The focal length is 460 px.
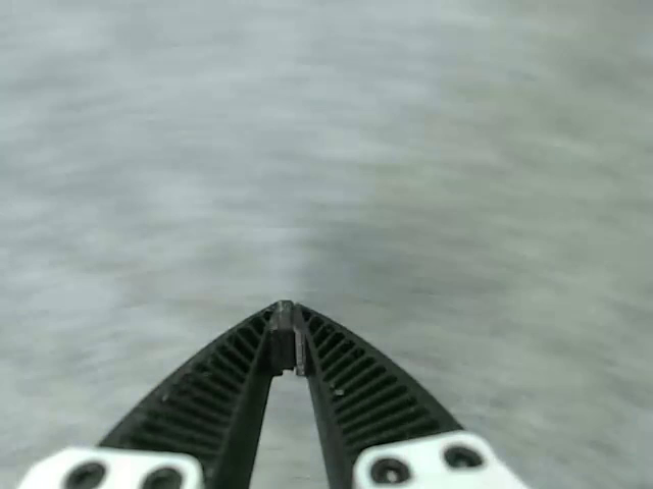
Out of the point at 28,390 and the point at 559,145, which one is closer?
the point at 559,145

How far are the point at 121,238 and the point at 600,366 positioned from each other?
0.152 metres

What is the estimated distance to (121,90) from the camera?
0.122m

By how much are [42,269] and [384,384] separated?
107 mm

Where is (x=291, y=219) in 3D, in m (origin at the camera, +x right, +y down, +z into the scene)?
(-0.007, -0.006, 0.128)

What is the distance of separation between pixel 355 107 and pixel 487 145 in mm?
36

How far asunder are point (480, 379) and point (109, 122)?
0.433 feet

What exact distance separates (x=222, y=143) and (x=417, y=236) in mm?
59

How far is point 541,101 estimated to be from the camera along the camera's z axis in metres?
0.117

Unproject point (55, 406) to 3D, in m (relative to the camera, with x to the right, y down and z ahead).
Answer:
(-0.087, 0.056, 0.155)

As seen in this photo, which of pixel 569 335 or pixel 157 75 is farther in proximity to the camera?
pixel 569 335

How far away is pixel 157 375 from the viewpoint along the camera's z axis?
150 millimetres

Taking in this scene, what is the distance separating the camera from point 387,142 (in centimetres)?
12.1

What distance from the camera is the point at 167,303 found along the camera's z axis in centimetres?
14.1

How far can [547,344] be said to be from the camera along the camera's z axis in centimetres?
14.2

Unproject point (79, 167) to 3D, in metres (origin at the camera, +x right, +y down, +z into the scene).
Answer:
(-0.065, -0.020, 0.128)

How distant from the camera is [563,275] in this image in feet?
0.439

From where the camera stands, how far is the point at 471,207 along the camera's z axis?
127 millimetres

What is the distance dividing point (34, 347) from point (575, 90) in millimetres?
170

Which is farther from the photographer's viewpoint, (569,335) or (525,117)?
(569,335)

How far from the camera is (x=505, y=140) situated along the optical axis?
121 millimetres
